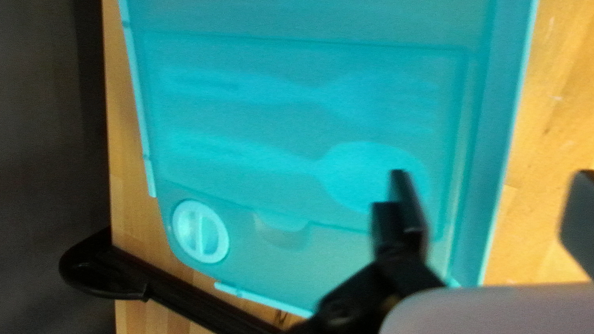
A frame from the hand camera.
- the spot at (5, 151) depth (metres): 0.464
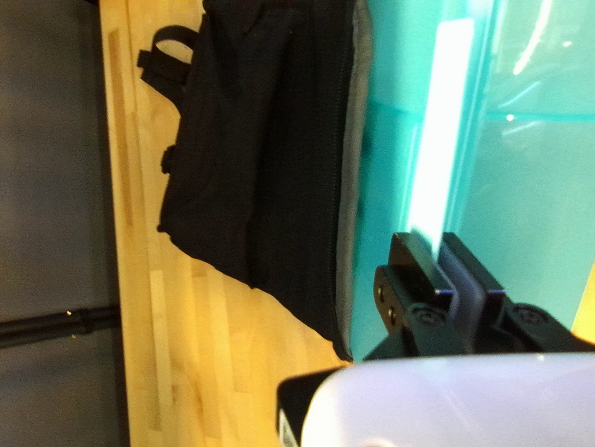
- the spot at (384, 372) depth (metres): 0.080
